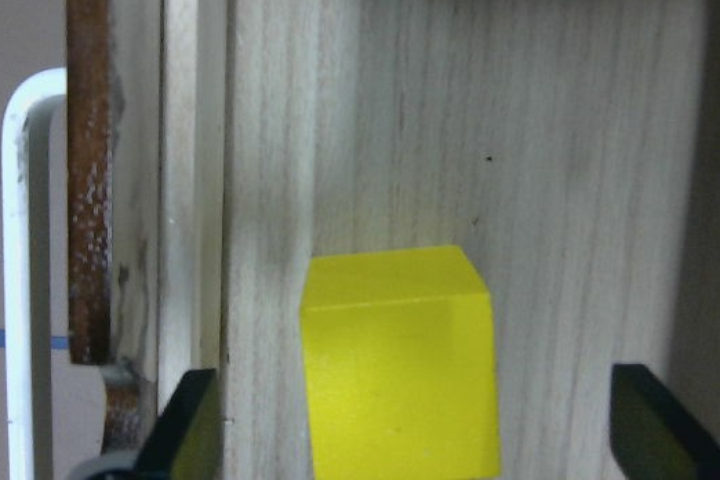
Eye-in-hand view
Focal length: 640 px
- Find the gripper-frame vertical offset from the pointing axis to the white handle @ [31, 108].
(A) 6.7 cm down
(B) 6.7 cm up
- B
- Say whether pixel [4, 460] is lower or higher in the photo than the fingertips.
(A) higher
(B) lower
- B
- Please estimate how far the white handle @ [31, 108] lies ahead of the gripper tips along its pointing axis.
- 1.7 cm.
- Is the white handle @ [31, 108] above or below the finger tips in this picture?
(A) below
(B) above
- B
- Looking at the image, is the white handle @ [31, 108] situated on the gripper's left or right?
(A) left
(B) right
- A
